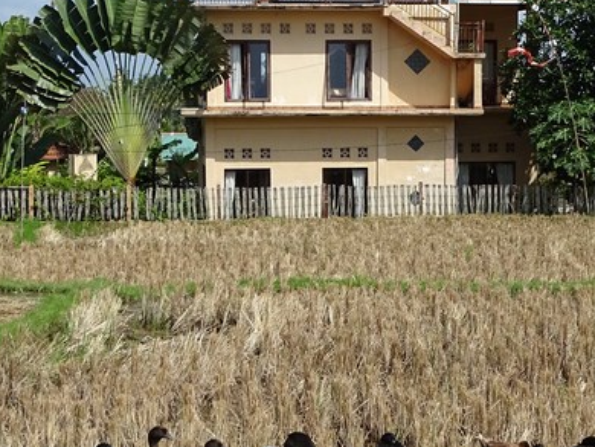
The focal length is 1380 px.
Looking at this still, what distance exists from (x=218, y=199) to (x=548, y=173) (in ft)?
26.6

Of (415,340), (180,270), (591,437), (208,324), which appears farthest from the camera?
(180,270)

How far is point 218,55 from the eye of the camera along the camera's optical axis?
1219 inches

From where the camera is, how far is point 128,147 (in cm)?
3047

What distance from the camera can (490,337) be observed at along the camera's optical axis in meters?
13.4

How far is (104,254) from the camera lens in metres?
21.6

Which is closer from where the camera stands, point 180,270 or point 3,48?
point 180,270

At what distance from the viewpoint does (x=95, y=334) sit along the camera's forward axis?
1452 centimetres

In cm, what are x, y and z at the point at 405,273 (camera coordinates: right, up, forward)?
(148, -69, 1900)

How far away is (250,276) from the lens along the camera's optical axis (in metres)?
18.5

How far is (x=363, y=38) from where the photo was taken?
110ft

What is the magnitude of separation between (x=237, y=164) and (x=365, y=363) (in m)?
21.4

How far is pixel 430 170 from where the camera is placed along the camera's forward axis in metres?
34.0

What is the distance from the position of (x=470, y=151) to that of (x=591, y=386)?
81.4 feet

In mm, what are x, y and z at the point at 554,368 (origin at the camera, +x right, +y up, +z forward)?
(2314, -1304, 12430)

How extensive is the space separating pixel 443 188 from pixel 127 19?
8419mm

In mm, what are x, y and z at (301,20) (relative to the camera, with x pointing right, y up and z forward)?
(90, 4884, 33173)

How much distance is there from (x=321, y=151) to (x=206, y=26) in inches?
191

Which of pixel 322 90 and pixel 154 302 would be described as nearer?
pixel 154 302

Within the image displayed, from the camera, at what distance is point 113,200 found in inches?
1180

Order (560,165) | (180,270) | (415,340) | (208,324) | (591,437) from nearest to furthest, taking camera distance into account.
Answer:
(591,437) < (415,340) < (208,324) < (180,270) < (560,165)

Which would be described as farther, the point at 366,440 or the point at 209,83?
the point at 209,83

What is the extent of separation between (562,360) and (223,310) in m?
4.73
